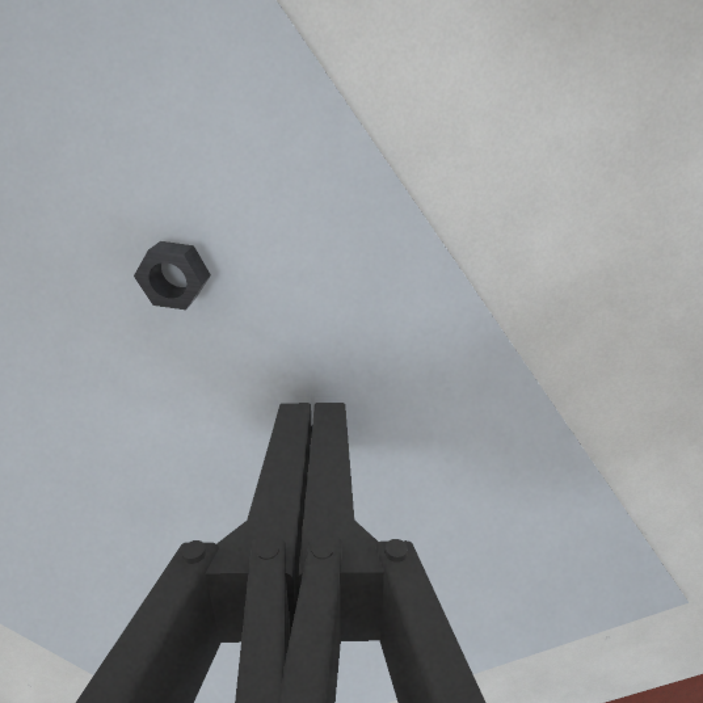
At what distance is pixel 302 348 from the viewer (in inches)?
5.75

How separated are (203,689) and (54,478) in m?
0.154

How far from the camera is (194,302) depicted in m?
0.140

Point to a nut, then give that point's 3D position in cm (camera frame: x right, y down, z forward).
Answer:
(159, 282), at (-5.4, -1.9, 13.3)

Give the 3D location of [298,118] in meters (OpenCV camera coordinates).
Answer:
(-0.013, -0.056, 0.115)

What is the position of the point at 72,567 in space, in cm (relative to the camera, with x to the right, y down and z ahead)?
(-12.1, 9.4, 20.3)

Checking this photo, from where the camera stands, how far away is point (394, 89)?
0.371 feet

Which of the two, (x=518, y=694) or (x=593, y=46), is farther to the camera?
(x=518, y=694)

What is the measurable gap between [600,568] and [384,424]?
0.372ft

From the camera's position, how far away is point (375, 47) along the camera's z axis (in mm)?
109

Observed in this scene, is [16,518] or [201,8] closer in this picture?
[201,8]

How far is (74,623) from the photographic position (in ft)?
0.736

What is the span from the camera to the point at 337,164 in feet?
0.393

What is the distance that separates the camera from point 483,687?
240 mm

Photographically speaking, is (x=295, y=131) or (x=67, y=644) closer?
(x=295, y=131)

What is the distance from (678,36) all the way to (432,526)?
0.534 ft

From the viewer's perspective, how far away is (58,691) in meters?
0.261

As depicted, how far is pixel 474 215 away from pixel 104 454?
0.491 ft
